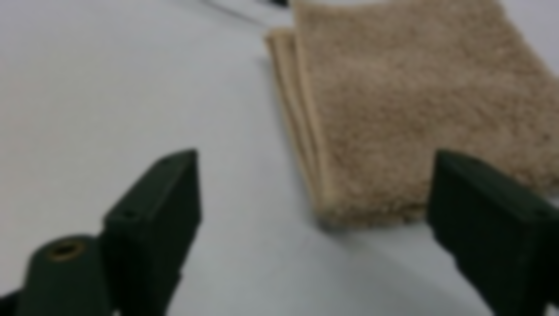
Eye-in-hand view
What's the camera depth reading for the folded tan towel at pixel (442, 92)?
It's 16.7 cm away.
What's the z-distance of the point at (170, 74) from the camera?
Its depth is about 21.7 cm.
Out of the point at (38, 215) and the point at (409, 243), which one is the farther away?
Farther: the point at (38, 215)
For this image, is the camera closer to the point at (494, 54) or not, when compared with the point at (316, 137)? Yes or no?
No
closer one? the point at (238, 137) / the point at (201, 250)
It looks like the point at (201, 250) is nearer.
